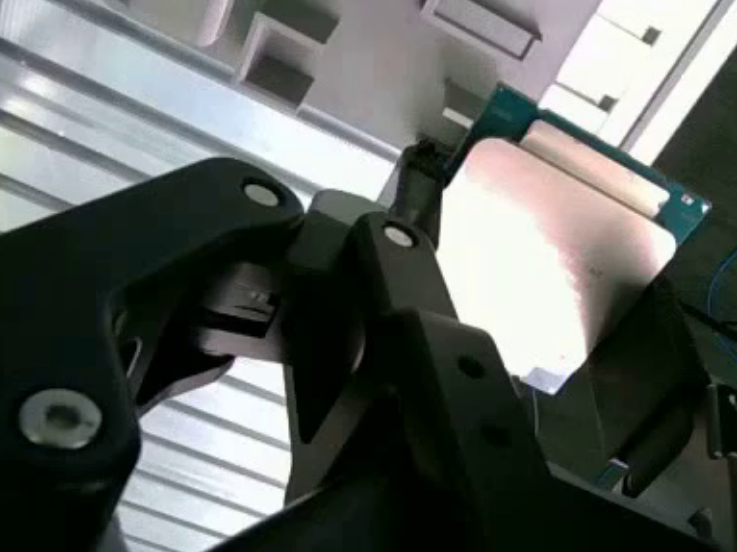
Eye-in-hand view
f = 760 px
Does the cpu at pixel column 547, row 252 sit beyond the 10 inches mark from the camera? (yes/no)

no

Please tell me the depth of pixel column 447, row 481 as seen from the camera. No need to be exact.

3 inches

What's the distance from my viewpoint to pixel column 264, row 12? No need to be exact.

14 inches

Depth reading at pixel column 647, row 479? No need to be exact.

5 inches

what is distance of pixel column 70, row 214 to the camera
No need to be exact.

4 inches

